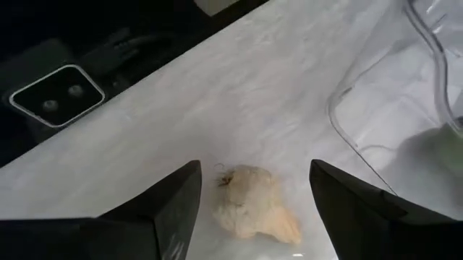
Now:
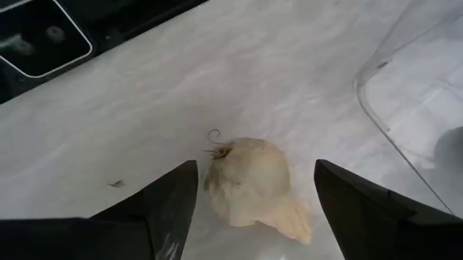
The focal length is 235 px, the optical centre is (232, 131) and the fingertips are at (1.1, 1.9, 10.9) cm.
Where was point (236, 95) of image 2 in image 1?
[229, 126]
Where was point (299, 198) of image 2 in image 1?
[288, 208]
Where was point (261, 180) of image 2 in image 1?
[257, 200]
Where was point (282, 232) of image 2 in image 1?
[277, 237]
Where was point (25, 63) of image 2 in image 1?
[50, 118]
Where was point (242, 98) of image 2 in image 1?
[235, 128]
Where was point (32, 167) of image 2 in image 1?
[58, 203]
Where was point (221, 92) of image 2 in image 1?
[216, 125]
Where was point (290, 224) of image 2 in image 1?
[283, 230]
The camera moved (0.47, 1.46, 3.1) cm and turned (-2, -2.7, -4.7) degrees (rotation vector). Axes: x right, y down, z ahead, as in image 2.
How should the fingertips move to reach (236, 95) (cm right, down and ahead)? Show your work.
In image 1: (229, 126)
Lens distortion: small
Corrected for the turn = (229, 126) rotated by (2, 2.7, 4.7) degrees = (241, 118)
Parallax in y = 118 - 95 = 23 px
Pixels from centre = 118 - 131 = -13 px
Depth = (focal length * move down - pixels from centre * move ahead) / parallax = (235 * 1.46 - (-13) * 3.1) / 23 = (343.1 - (-40.3)) / 23 = 383.4 / 23 = 16.7 cm
Right of the camera = (x - centre x) * depth / focal length = (236 - 232) * 16.7 / 235 = 0.3 cm
Down from the camera = (y - centre y) * depth / focal length = (95 - 131) * 16.7 / 235 = -2.6 cm
Offset = (right, down, depth) - fingertips = (0.3, -2.6, 16.7) - (1.1, 1.9, 10.9) = (-0.8, -4.5, 5.8) cm
Would the fingertips close on that exact spot? no
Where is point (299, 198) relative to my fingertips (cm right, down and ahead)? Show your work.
In image 1: (288, 208)
Lens distortion: small
Corrected for the turn = (288, 208) rotated by (2, 2.7, 4.7) degrees = (293, 205)
Parallax in y = 205 - 198 = 7 px, too small to triangulate
Estimated depth: about 14.2 cm
Right of the camera = (x - centre x) * depth / focal length = (299 - 232) * 14.2 / 235 = 4.0 cm
Down from the camera = (y - centre y) * depth / focal length = (198 - 131) * 14.2 / 235 = 4.0 cm
Offset = (right, down, depth) - fingertips = (4.0, 4.0, 14.2) - (1.1, 1.9, 10.9) = (2.9, 2.1, 3.3) cm
Would the fingertips close on that exact spot? no
